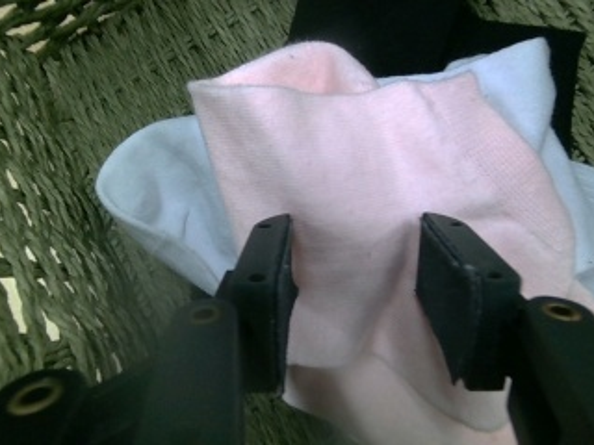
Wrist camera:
Operator: How long would a straight line from the light blue sock at <151, 204> to the pink sock at <364, 184> be (cm)? Roughly is fine.
Robot: Approx. 8 cm.
Operator: I'd like the distance from the camera to the black garment at <390, 26>. Measure in cm. Roughly is fine.
Robot: Approx. 16 cm.
Operator: Which sits further from the lens, the pink sock at <364, 184> or the light blue sock at <151, 204>?
Robot: The light blue sock.
Operator: how far away is the point at <292, 382> from the camera in this shot
Measure in cm. Roughly is fine.
Robot: Approx. 11 cm.
Operator: Which of the point at <336, 308> and the point at <505, 26> is at the greater distance from the camera?
Robot: The point at <505, 26>.
